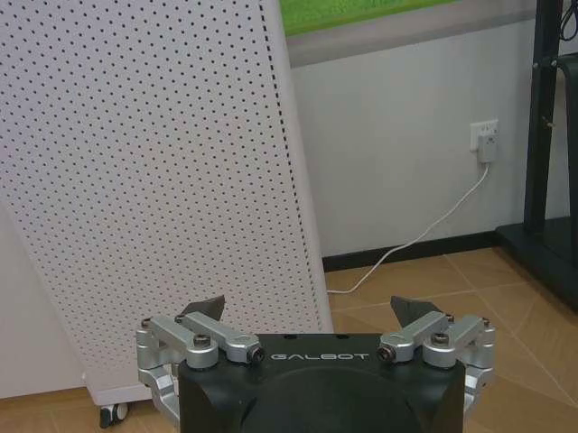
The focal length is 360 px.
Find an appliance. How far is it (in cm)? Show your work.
Location: (153, 180)
Edge pixels: (7, 210), (303, 160)
Apparent size = √((303 − 7)² + (210 − 160)²) = 300 px
Real size ≈ 52.5 cm
Depth = focal length × real size ÷ apparent size = 360 × 52.5 ÷ 300 = 63.0 cm
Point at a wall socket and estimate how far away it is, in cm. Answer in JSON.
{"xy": [483, 129], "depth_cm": 106.8}
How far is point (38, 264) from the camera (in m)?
0.656
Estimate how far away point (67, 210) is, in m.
0.617
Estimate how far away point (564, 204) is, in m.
1.155
